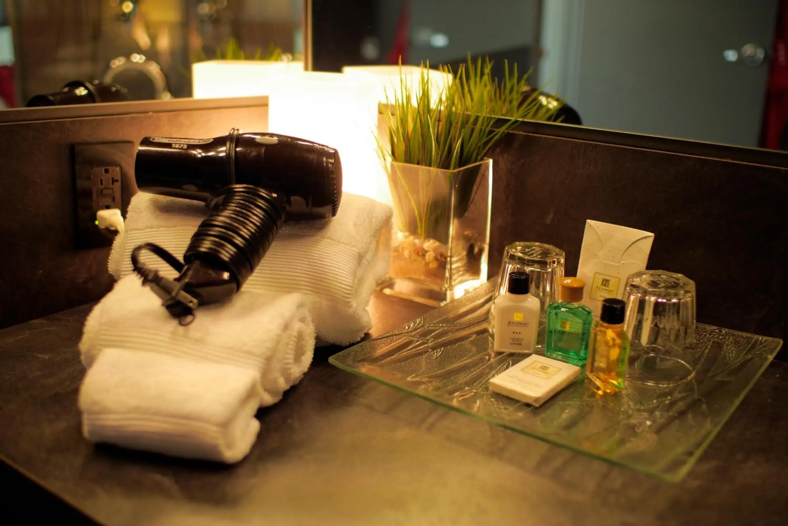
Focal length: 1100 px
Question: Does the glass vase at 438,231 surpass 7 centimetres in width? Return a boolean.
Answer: true

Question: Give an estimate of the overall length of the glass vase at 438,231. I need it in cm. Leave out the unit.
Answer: 13.7

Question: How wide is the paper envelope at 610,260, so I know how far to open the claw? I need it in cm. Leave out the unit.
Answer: 6.3

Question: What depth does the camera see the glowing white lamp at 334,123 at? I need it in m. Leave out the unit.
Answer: 1.167

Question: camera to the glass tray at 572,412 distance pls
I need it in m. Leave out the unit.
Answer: 0.894

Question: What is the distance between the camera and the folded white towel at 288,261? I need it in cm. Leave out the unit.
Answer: 96.5

